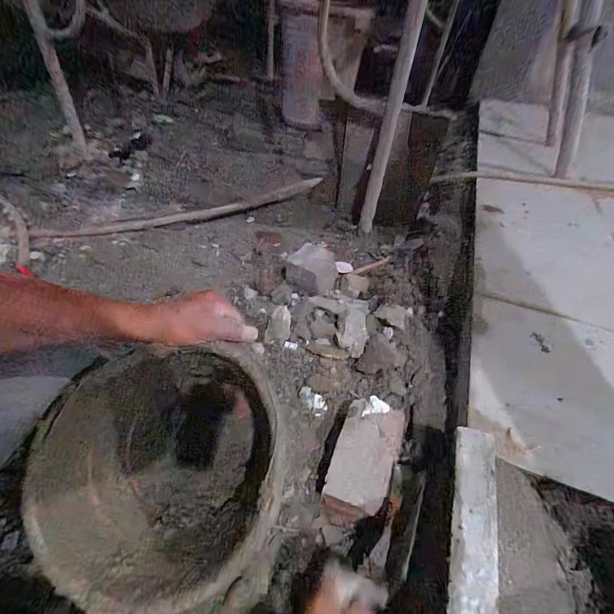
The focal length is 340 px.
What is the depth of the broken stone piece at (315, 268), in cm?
93.6
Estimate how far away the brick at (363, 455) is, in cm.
56.6
